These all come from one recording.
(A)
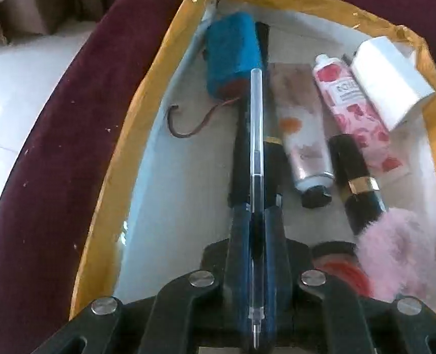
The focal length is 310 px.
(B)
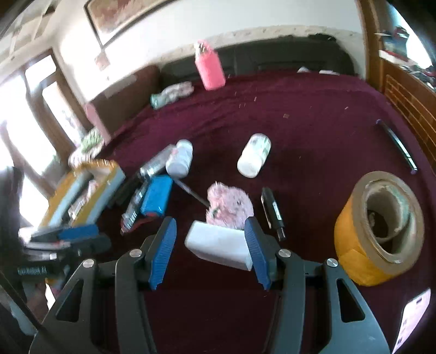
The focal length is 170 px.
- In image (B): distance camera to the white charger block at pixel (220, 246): 124 millimeters.
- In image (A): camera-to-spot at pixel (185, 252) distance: 160 millimeters.
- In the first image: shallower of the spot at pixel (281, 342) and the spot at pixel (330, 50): The spot at pixel (281, 342).
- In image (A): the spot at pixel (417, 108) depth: 170 millimeters.
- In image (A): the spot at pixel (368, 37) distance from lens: 215 millimeters.
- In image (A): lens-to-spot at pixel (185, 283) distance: 82 millimeters.
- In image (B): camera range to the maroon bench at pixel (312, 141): 225 millimeters.
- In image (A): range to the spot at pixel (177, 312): 72 millimeters.
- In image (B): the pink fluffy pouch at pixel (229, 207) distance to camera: 161 millimeters.
